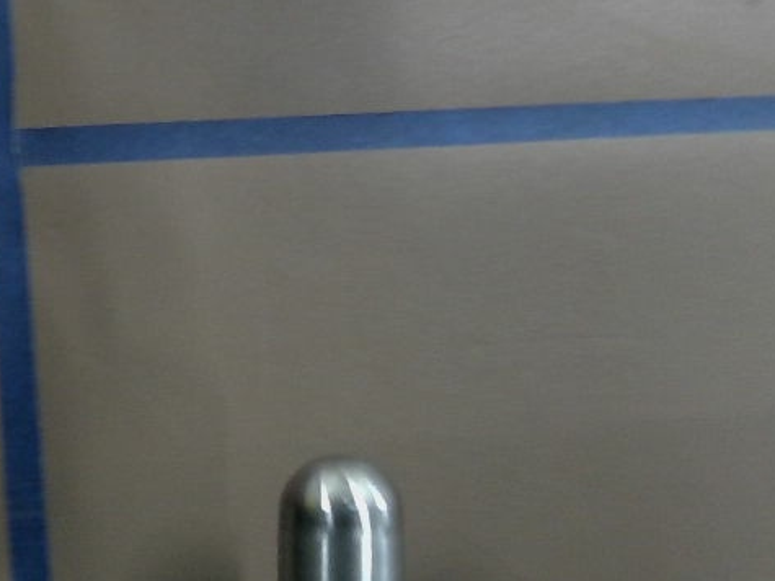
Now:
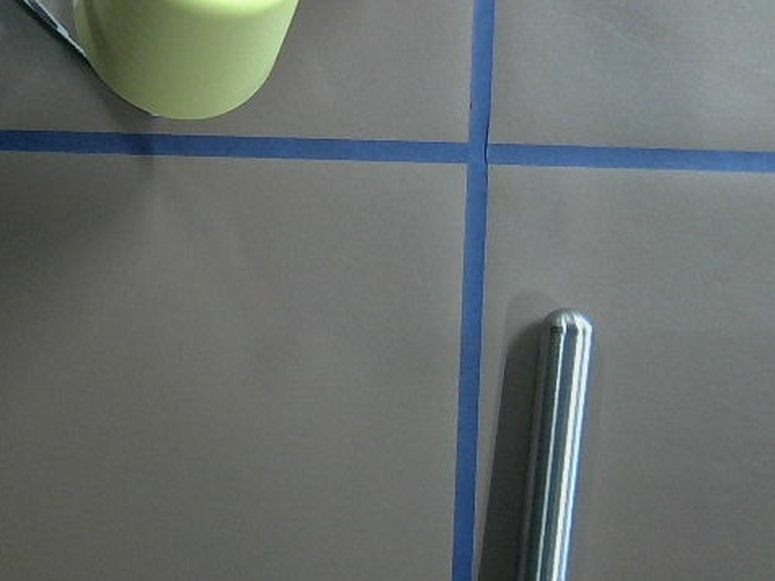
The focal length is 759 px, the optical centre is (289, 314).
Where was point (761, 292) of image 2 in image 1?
[555, 357]
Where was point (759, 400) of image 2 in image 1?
[578, 554]
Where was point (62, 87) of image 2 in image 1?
out of view
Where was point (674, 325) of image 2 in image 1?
[404, 432]
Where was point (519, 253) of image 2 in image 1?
[99, 326]
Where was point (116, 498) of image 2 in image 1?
out of view
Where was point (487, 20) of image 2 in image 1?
out of view
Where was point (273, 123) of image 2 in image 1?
out of view
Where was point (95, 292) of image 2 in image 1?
out of view
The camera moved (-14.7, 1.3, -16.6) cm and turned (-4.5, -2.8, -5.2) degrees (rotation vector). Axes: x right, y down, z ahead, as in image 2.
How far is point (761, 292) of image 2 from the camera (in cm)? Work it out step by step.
Match in image 1: (555, 357)
Lens distortion: small
Corrected for the turn = (555, 357) rotated by (4.5, 2.8, 5.2) degrees = (594, 324)
Shift in x = 594 - 761 = -167 px
Pixels from centre = 594 - 289 = 305 px
Depth = (focal length * move right - pixels from centre * move ahead) / shift = (759 * (-14.7) - 305 * (-16.6)) / (-167) = (-11157.3 - (-5063)) / (-167) = -6094.3 / (-167) = 36.5 cm
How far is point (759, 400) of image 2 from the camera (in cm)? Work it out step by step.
Match in image 1: (578, 554)
Lens distortion: small
Corrected for the turn = (578, 554) rotated by (4.5, 2.8, 5.2) degrees = (594, 520)
Shift in x = 594 - 759 = -165 px
Pixels from centre = 594 - 289 = 305 px
Depth = (focal length * move right - pixels from centre * move ahead) / shift = (759 * (-14.7) - 305 * (-16.6)) / (-165) = (-11157.3 - (-5063)) / (-165) = -6094.3 / (-165) = 36.9 cm
